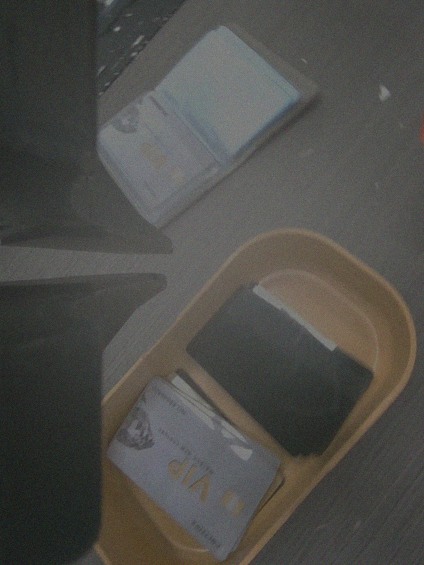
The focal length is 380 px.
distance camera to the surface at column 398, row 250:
9 in
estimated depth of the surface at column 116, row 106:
12 in
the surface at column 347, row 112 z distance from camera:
10 in
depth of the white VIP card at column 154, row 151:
11 in
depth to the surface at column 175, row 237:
10 in
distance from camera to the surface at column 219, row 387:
9 in
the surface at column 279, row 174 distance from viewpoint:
10 in
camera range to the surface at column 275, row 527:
7 in
